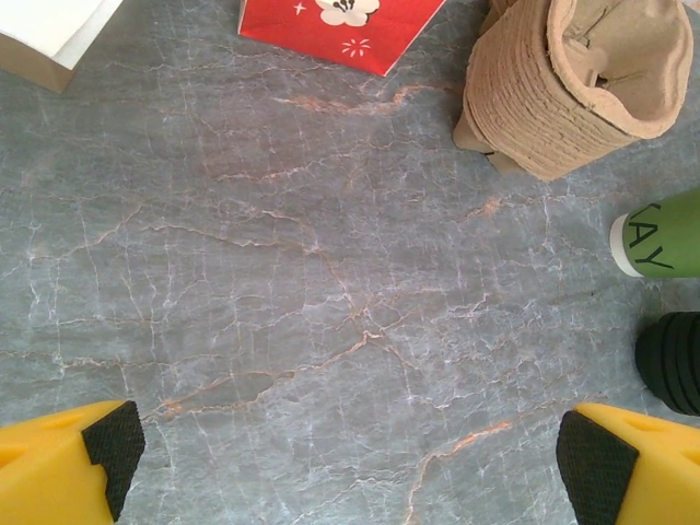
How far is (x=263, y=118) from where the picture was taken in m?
0.280

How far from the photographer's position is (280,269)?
269 mm

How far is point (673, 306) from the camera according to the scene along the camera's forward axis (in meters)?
0.422

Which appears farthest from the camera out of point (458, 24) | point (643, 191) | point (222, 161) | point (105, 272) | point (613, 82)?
point (643, 191)

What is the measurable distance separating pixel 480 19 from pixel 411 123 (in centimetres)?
13.9

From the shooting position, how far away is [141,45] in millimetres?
256

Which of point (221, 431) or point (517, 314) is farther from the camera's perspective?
point (517, 314)

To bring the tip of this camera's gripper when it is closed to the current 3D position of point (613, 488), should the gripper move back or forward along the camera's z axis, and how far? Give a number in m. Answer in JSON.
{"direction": "back", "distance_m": 0.017}

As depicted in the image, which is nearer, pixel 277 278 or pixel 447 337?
pixel 277 278

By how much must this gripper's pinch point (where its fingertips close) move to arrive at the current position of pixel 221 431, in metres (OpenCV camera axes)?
(-0.070, 0.060, 0.147)

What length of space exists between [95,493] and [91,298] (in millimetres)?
172

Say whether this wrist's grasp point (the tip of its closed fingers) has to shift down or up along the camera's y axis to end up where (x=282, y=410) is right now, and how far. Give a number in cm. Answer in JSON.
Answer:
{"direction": "down", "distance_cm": 5.3}

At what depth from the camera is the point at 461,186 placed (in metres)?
0.337

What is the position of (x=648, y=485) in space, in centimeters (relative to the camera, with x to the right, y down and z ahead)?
(4.8, 3.5, 6.8)

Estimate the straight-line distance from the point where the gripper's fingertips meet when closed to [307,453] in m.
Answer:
0.184

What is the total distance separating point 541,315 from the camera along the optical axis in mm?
350

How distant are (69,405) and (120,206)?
10.7cm

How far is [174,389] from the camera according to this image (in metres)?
0.234

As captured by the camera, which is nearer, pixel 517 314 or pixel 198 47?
pixel 198 47

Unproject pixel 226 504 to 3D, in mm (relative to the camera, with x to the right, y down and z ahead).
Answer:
(-65, 133, 235)

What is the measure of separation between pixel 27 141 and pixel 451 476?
327 millimetres

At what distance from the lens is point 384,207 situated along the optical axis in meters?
0.306

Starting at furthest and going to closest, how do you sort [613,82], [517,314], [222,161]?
[517,314] > [613,82] > [222,161]

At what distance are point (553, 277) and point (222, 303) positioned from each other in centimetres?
27.3

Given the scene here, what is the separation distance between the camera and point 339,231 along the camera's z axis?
0.289 m

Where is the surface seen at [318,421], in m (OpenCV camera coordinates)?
(-0.016, 0.097, 0.263)

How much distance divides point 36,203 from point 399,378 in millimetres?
236
